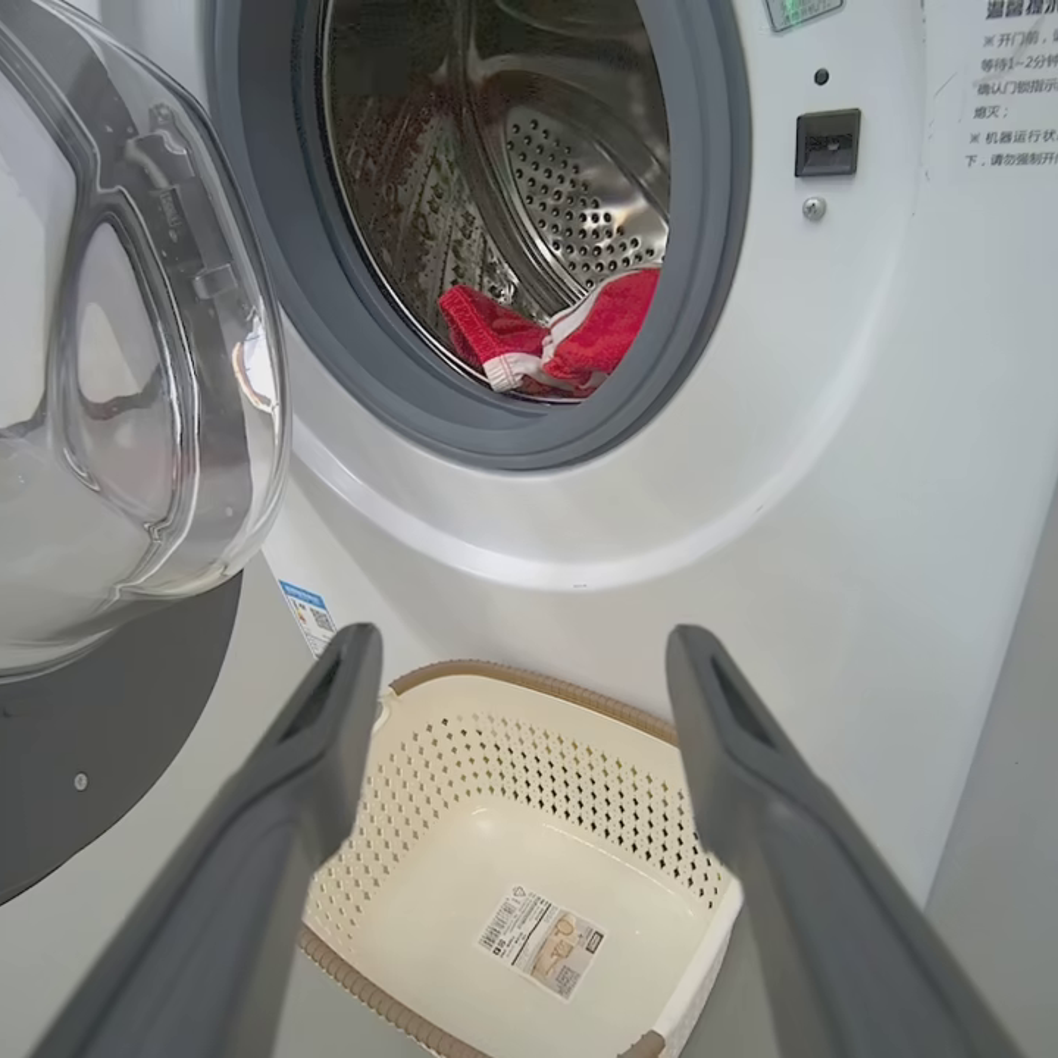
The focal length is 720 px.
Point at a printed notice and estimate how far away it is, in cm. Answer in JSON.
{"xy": [537, 935], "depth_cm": 52.9}
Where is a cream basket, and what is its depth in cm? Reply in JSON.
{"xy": [523, 835], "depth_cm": 60.1}
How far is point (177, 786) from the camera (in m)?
0.72
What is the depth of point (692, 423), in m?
0.37
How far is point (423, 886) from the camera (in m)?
0.58
